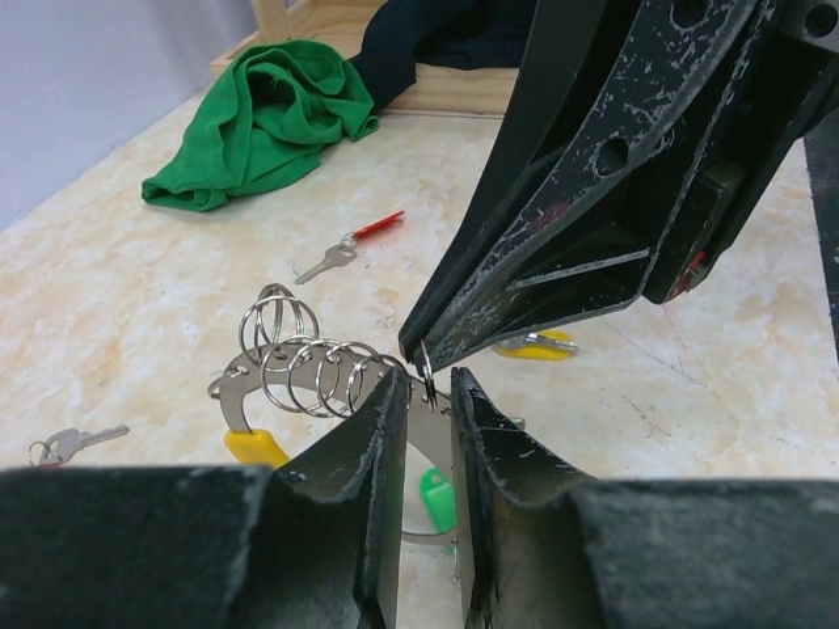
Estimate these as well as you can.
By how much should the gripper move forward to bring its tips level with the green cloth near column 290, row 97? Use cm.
37.1 centimetres.
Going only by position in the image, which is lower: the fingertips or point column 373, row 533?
Point column 373, row 533.
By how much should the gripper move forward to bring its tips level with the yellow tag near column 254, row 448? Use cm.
0.5 centimetres.
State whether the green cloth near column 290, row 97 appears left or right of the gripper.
Left.
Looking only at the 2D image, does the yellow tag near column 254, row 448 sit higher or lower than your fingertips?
Lower.
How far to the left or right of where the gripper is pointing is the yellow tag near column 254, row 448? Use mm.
Left by 67 millimetres.
